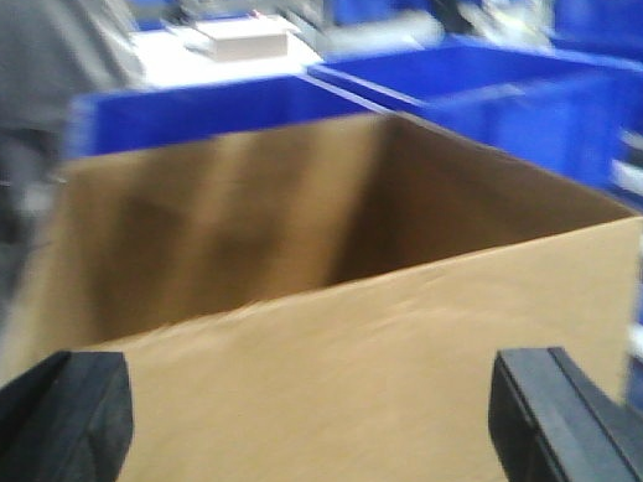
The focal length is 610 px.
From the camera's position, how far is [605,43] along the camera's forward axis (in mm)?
1006

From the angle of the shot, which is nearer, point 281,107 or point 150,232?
point 150,232

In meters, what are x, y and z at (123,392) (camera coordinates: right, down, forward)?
(-0.034, 0.026, 0.105)

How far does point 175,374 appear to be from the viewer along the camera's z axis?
240mm

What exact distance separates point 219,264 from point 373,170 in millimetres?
175

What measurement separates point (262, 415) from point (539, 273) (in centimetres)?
15.3

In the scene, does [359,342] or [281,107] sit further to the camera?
[281,107]

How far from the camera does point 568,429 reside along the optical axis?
0.087m

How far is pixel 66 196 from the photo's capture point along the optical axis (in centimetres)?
45.9

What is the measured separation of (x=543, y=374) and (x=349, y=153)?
1.643 feet

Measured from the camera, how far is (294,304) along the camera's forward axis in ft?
0.848

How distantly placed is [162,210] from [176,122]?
366mm

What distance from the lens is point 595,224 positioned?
34.4cm

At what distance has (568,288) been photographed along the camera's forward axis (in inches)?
12.63

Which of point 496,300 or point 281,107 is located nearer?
point 496,300

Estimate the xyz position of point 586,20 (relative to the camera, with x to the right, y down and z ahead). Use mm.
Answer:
(441, -369, 1028)

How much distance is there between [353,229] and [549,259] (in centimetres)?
32.3

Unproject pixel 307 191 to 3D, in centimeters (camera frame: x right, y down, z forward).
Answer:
(-1.3, -4.8, 58.8)

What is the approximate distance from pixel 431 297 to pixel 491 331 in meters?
0.042

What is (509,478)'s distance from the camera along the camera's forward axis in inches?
3.95

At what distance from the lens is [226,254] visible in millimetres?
579

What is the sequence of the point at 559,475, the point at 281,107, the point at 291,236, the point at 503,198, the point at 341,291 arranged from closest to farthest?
the point at 559,475
the point at 341,291
the point at 503,198
the point at 291,236
the point at 281,107

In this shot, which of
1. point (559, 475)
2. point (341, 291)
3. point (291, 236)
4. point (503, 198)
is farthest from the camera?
point (291, 236)
